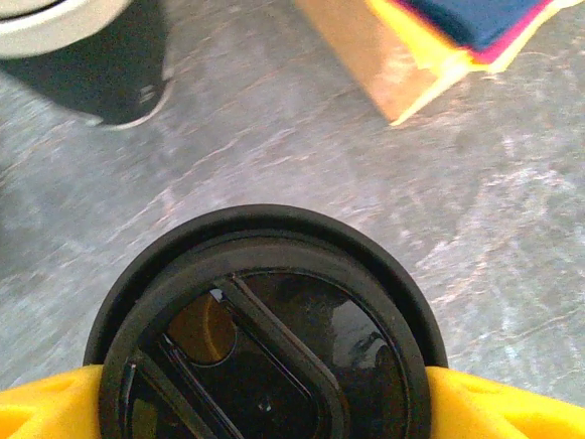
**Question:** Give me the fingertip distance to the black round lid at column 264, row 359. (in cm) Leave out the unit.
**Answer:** 1.4

